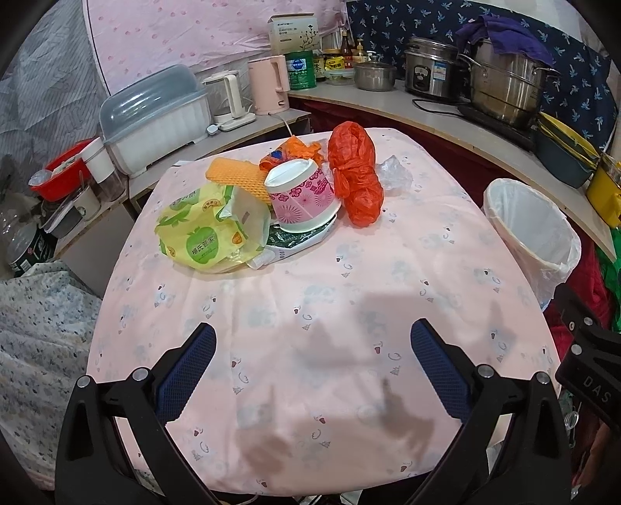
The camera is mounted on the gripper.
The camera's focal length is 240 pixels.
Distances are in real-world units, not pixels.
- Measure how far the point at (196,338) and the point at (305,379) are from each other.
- Around 15.3cm.
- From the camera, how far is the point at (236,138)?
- The point at (236,138) sits about 68.9cm away.
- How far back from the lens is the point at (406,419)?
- 16.8cm.
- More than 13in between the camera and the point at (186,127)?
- Yep.
